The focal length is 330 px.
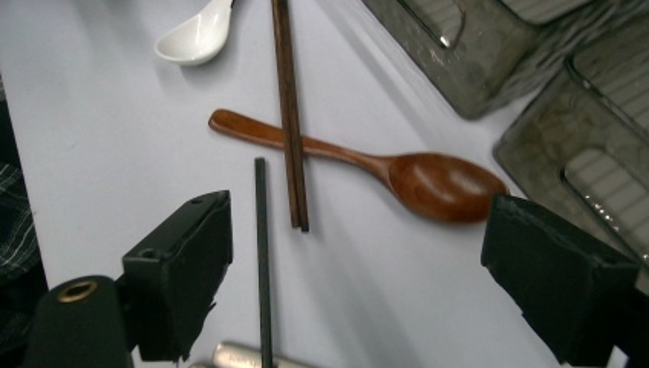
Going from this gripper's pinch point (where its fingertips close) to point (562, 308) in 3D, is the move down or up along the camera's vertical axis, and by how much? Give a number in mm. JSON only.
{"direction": "down", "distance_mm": 20}

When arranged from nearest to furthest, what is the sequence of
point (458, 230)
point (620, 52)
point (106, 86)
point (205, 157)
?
point (620, 52) → point (458, 230) → point (205, 157) → point (106, 86)

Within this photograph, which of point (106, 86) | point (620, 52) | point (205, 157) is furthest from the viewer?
point (106, 86)

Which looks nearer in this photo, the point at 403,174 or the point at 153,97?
the point at 403,174

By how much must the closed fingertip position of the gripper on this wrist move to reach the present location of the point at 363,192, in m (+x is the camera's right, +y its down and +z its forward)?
(0.014, -0.002, 0.084)

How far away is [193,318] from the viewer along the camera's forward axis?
0.240 feet

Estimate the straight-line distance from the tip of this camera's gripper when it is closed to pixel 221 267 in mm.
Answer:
46

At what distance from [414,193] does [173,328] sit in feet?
0.471

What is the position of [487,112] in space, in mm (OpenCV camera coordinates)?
(104, -45, 211)

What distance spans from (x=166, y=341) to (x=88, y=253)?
158 mm

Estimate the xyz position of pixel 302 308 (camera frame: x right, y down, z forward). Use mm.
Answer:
(-11, 65, 172)

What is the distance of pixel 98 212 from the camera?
19.6 cm

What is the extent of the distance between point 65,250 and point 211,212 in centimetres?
16.1

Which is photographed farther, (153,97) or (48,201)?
(153,97)

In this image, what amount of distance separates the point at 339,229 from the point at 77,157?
17.4 centimetres

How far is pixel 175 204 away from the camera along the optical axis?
0.646ft

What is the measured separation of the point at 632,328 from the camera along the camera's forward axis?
6.2 cm

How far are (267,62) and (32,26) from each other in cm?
19.1

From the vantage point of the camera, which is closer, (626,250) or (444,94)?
(626,250)

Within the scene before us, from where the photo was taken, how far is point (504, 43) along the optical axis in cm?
15.9

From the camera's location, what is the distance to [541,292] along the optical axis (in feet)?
0.246

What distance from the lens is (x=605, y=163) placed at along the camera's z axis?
14.2cm

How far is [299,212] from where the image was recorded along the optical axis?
0.180 metres

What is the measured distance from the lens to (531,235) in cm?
7.8

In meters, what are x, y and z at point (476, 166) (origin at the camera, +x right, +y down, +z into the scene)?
(0.085, -0.010, 0.185)

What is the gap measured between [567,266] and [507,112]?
0.174 meters

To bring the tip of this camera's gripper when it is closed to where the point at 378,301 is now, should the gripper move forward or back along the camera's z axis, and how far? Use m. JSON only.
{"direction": "forward", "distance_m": 0.060}
